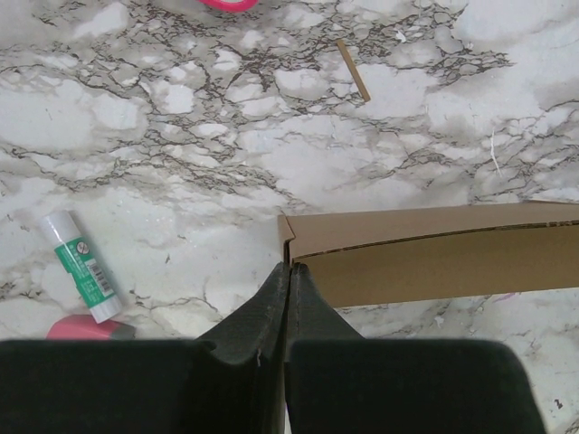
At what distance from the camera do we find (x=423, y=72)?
29.4 centimetres

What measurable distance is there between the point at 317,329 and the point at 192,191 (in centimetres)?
22.8

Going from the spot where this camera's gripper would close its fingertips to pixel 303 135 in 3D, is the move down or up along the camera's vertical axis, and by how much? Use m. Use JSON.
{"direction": "up", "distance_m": 0.082}

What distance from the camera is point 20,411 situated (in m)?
0.031

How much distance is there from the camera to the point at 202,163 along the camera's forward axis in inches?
11.50

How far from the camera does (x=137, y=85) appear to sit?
28.7 centimetres

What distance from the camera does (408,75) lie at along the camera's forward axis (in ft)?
0.964

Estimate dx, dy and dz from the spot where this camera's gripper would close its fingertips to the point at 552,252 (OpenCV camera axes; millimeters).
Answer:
(117, -4, 20)

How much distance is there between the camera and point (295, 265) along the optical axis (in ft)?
0.455

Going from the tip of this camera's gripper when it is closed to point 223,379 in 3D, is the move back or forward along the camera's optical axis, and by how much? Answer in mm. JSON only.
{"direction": "back", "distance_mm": 106}

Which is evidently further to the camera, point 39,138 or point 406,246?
point 39,138

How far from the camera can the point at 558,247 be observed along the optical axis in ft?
0.553

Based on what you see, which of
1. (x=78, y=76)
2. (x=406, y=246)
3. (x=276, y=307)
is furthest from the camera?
(x=78, y=76)

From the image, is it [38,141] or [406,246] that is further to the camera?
[38,141]

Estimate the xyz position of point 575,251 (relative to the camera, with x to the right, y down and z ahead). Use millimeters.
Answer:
(130, 16, 169)

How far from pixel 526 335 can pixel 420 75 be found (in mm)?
229

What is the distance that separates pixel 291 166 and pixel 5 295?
0.747ft

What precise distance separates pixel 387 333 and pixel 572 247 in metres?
0.165

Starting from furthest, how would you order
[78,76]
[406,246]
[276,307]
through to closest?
[78,76], [406,246], [276,307]

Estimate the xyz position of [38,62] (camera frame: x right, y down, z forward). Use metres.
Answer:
(-0.175, -0.108, 0.283)

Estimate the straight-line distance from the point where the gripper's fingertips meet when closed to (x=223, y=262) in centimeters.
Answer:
15.7

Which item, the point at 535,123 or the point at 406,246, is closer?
the point at 406,246

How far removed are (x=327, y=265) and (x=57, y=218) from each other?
212 mm

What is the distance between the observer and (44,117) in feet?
0.937

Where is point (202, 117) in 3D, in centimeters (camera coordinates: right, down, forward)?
(-6.3, -7.2, 29.0)

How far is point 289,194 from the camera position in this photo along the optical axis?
11.65 inches

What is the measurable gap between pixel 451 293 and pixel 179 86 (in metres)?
0.231
